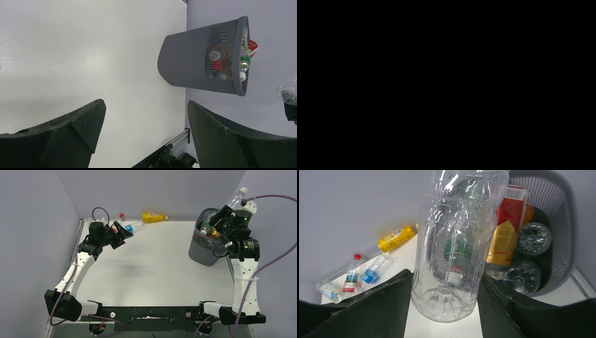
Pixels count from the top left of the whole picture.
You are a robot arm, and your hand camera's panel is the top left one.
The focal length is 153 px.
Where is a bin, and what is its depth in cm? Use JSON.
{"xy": [189, 59], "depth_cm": 53.0}
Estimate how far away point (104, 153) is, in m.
0.439
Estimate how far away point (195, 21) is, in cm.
82.5
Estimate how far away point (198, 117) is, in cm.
11.3
